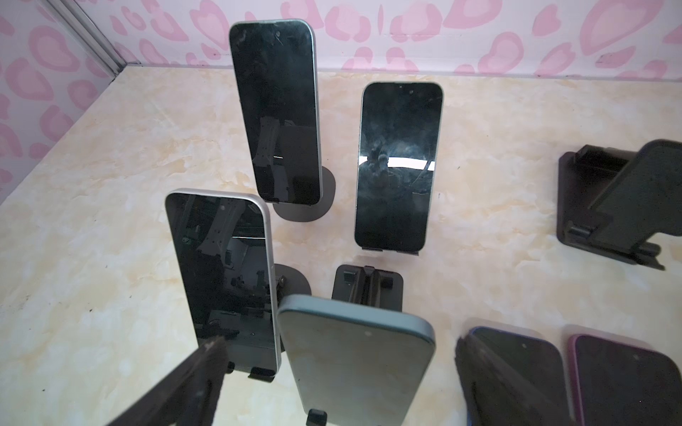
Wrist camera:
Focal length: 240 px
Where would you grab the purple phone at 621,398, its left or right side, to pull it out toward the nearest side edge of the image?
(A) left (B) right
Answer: (B) right
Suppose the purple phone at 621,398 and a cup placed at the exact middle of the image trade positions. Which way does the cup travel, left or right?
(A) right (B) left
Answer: (A) right
